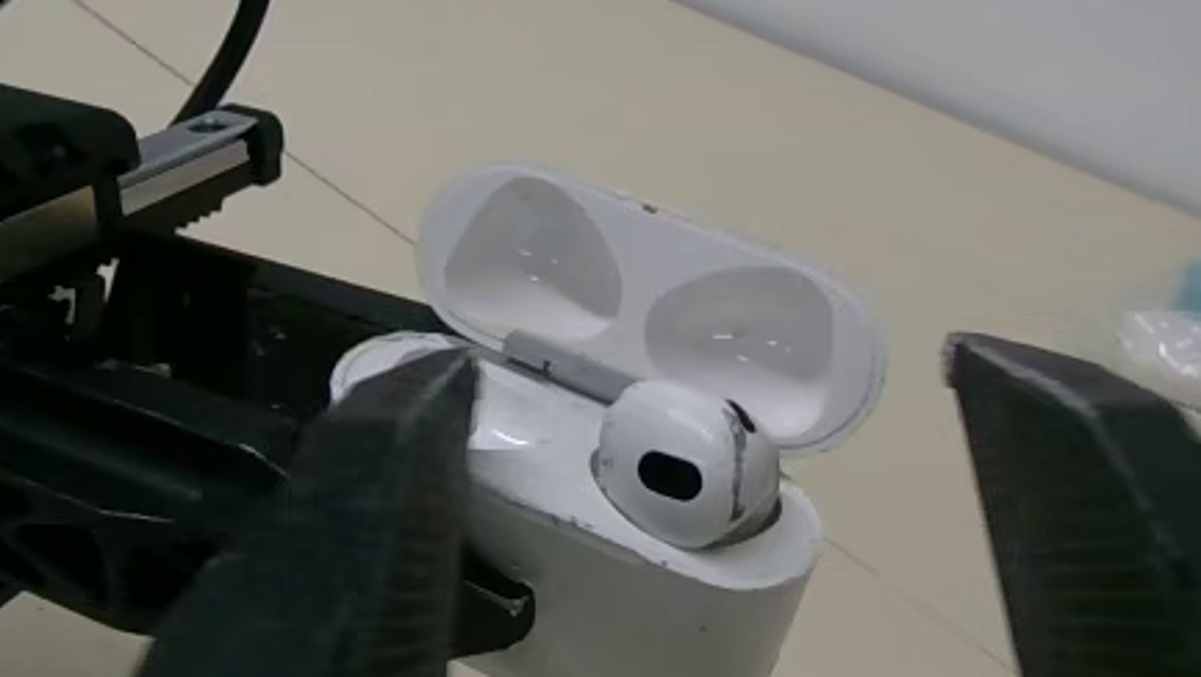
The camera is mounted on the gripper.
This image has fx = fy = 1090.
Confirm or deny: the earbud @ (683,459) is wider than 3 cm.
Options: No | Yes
No
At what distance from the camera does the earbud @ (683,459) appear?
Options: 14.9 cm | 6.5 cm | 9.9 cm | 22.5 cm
9.9 cm
